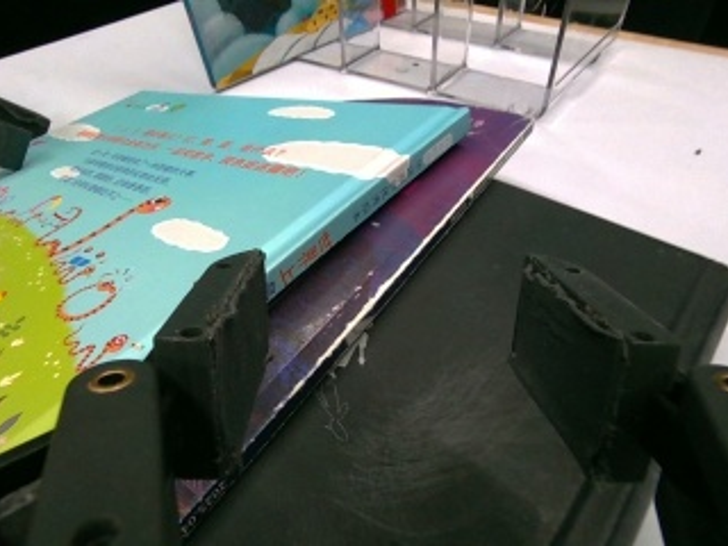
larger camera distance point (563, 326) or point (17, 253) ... Point (17, 253).
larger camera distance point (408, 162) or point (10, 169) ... Point (10, 169).
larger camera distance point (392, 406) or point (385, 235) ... Point (385, 235).
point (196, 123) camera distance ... 10 inches.
